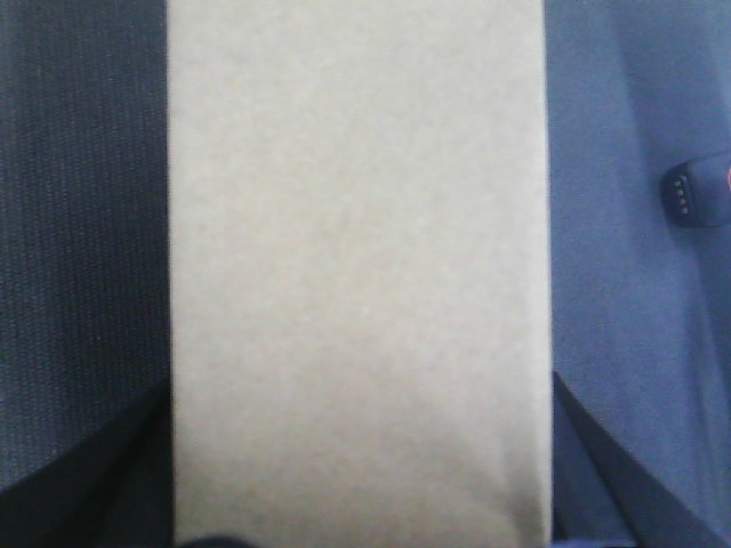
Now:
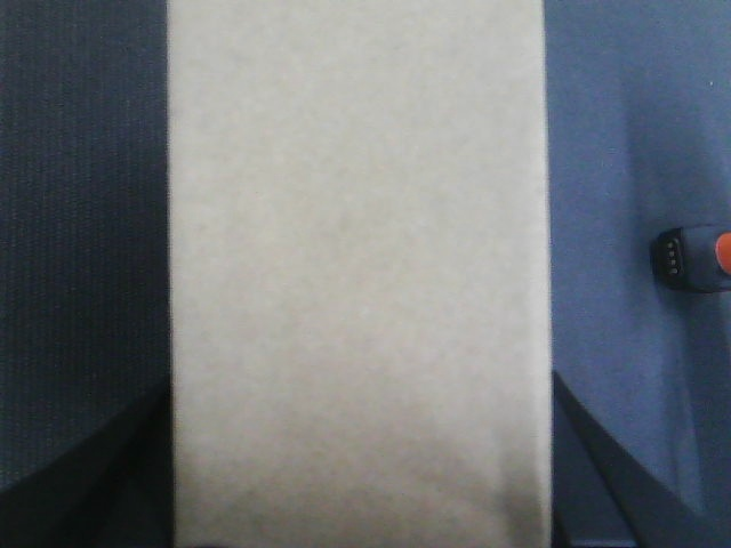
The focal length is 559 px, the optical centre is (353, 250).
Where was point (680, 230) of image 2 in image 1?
[686, 165]
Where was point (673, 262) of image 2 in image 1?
[682, 200]
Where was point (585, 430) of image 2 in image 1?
on the gripper
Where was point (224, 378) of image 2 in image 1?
moved
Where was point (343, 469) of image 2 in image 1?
moved
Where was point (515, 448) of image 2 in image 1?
moved
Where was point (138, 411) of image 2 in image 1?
on the gripper
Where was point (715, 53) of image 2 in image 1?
out of view
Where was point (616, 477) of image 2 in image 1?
on the gripper
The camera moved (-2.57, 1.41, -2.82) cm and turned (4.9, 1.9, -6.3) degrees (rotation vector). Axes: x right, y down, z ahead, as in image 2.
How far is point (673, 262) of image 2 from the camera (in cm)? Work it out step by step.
Match in image 1: (682, 200)
Lens distortion: small
Corrected for the turn = (682, 200) rotated by (-4.9, -1.9, 6.3) degrees = (658, 283)
Disparity in y = 283 - 262 = 21 px
Pixels from centre = 283 - 250 = 33 px
Depth = (focal length * move down - pixels from centre * move ahead) / disparity = (559 * 1.41 - 33 * (-2.82)) / 21 = (788.19 - (-93.06)) / 21 = 881.25 / 21 = 42.0 cm
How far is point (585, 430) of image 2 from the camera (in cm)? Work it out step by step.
Match in image 1: it moves with the camera, so can't triangulate
Depth ≈ 8.0 cm
